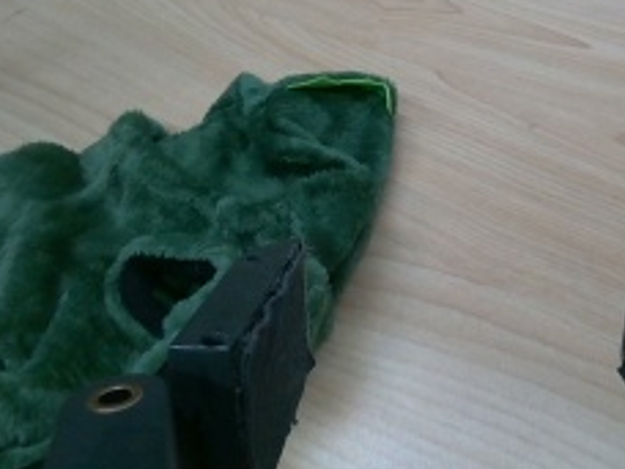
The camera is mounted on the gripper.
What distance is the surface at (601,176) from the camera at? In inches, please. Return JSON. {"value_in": 8.8}
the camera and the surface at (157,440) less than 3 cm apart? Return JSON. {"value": false}
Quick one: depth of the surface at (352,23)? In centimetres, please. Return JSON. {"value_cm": 32.3}
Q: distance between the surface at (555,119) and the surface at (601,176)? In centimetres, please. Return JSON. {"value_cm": 3.8}
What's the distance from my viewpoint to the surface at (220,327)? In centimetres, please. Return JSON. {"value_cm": 7.7}
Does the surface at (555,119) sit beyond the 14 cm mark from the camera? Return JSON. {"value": true}
